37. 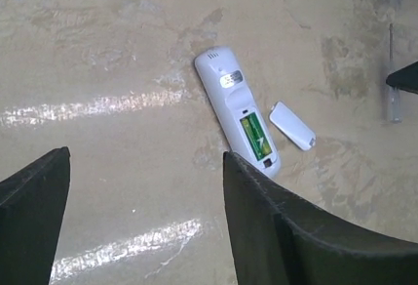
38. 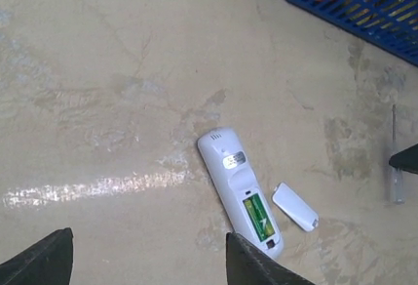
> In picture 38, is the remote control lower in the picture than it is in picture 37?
yes
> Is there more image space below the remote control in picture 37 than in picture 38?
yes
